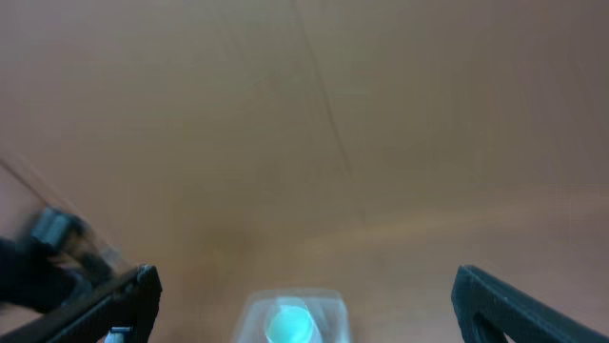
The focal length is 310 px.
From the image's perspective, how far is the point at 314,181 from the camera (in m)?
0.734

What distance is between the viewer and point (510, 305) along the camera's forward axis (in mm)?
69

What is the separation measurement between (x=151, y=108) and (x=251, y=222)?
1.233ft

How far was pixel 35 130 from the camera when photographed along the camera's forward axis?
0.763 metres

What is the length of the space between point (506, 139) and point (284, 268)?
568 millimetres

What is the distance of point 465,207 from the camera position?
71.3 cm

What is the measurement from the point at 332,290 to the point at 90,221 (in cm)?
76.2

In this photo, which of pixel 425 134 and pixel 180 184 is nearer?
pixel 425 134

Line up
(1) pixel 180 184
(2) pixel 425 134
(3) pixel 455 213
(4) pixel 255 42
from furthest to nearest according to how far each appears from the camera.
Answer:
(1) pixel 180 184 > (3) pixel 455 213 > (2) pixel 425 134 > (4) pixel 255 42

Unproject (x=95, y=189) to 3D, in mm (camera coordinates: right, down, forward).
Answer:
(-574, 52, 852)

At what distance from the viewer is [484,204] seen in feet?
2.306

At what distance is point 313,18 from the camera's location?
0.537 metres

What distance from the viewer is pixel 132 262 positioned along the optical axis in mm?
1018

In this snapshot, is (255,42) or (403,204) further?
(403,204)

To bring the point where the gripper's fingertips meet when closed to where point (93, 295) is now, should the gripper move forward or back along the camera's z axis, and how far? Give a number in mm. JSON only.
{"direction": "back", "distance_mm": 23}

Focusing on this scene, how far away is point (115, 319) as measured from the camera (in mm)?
75

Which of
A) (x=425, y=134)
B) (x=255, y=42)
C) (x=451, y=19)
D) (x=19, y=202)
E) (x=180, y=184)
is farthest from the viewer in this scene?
(x=19, y=202)

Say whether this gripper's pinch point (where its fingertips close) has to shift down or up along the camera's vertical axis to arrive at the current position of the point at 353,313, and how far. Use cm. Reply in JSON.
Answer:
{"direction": "down", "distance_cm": 24.7}

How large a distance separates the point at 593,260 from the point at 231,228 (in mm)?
772

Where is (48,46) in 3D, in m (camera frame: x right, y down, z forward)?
(-0.526, -0.257, 0.633)

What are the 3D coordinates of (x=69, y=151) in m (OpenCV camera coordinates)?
(-0.598, -0.047, 0.789)

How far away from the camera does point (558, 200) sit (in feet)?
2.118

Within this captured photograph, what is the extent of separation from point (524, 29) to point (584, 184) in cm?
37.2

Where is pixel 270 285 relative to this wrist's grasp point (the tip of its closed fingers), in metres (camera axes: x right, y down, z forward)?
(-0.075, 0.242, 0.646)

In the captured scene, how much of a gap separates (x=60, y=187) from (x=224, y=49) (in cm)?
66.5

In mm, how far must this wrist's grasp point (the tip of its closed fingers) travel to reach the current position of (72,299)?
489

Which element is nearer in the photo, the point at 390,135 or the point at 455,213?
the point at 390,135
